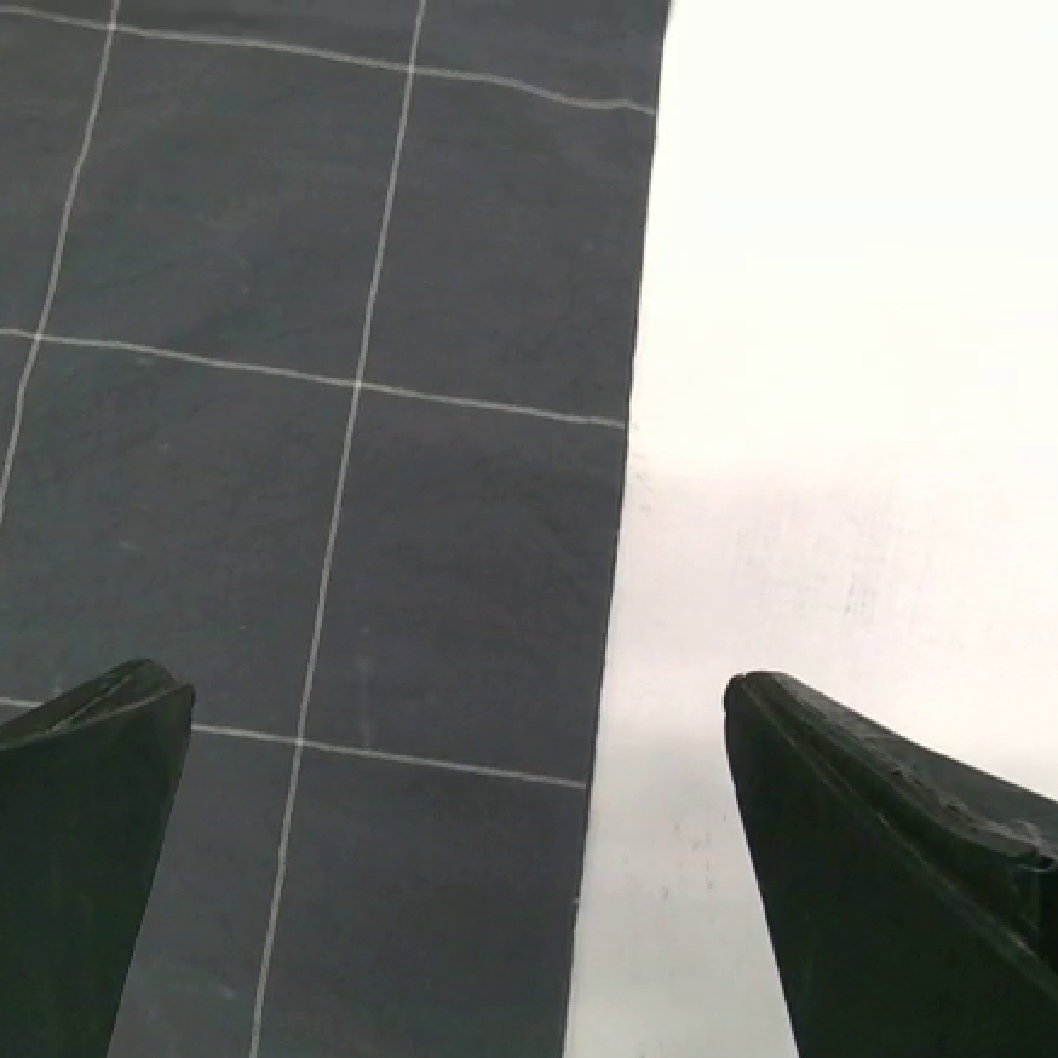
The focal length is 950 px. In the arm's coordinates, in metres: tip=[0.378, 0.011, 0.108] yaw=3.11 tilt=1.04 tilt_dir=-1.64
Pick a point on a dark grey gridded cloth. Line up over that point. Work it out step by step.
Dark grey gridded cloth: at (165, 260)
Going straight down, the gripper lands at: (433, 710)
Gap right in the picture ≈ -0.075 m
Gap up in the picture ≈ 0.122 m
Picture right, in the arm's axes = (cos(yaw), sin(yaw)) = (cos(3.11), sin(3.11)) = (-1.000, 0.032)
Picture up, in the arm's axes = (-sin(yaw), cos(yaw)) = (-0.032, -1.000)
Move = gap right × picture right + gap up × picture up = -0.075 × (-1.000, 0.032) + 0.122 × (-0.032, -1.000) = (0.071, -0.124) m
New position = tip + move = (0.378, 0.011) + (0.071, -0.124) = (0.449, -0.113) m
Distance to move = √(0.071² + (-0.124)²) = 0.143 m
Lined up to begin with (within 0.02 m)? 0.143 ≥ 0.02, so no
